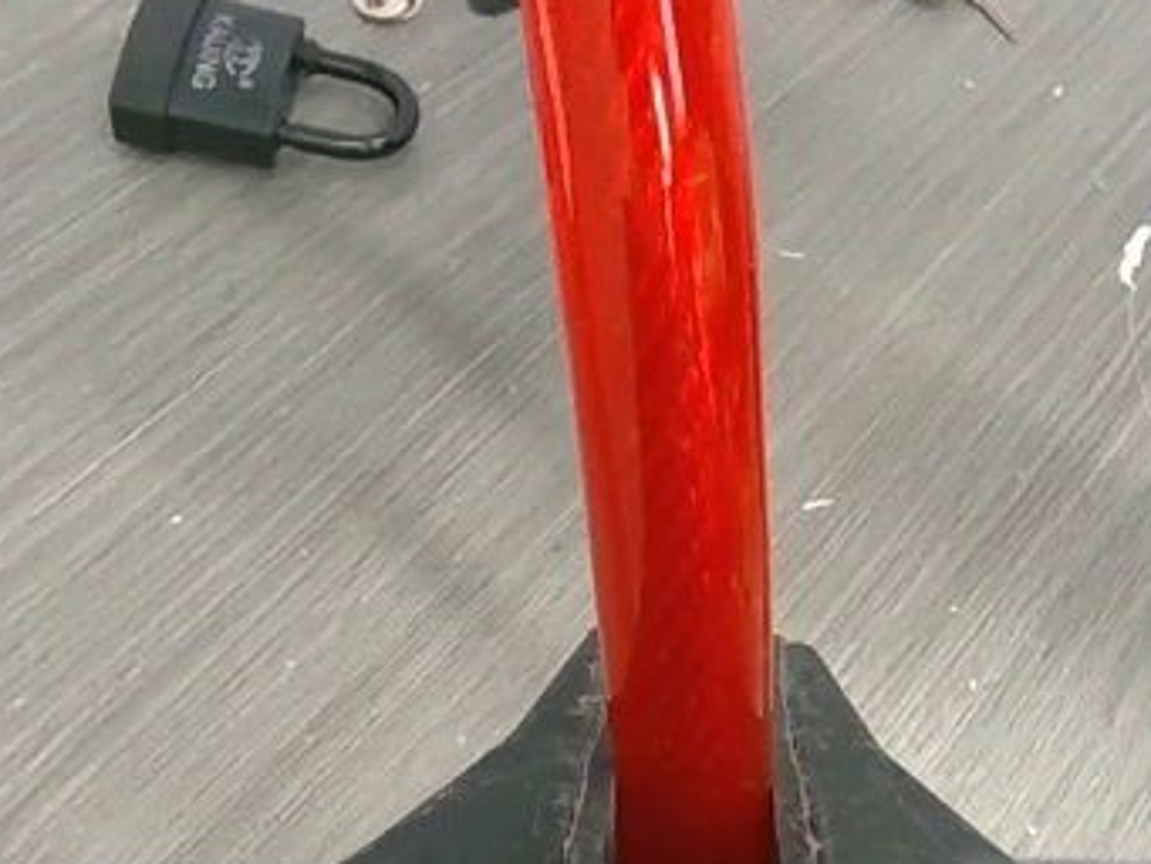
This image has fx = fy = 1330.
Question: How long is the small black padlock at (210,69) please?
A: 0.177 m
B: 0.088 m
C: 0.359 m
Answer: B: 0.088 m

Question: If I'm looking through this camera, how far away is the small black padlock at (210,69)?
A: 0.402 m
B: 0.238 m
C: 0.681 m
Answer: A: 0.402 m

